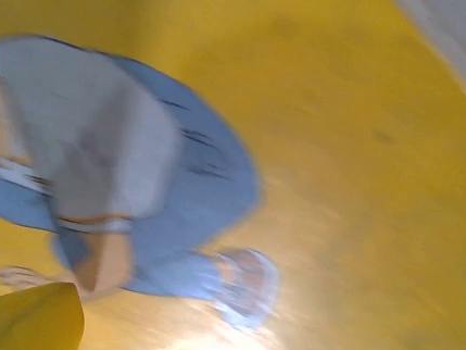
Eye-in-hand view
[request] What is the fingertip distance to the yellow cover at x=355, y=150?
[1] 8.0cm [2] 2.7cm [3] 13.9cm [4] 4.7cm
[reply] 4
